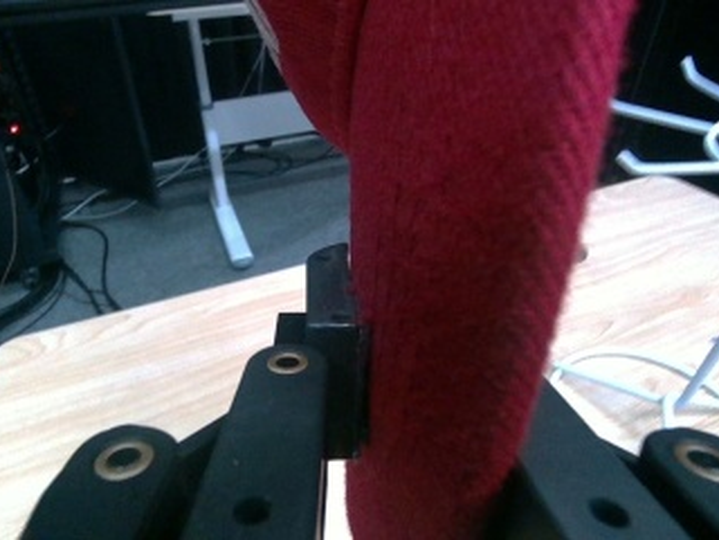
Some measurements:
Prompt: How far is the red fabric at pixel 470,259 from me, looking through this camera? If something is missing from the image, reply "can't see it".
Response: About 56 mm.

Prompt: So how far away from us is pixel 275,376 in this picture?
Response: About 72 mm.

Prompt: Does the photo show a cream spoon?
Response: No.

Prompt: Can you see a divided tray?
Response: No.

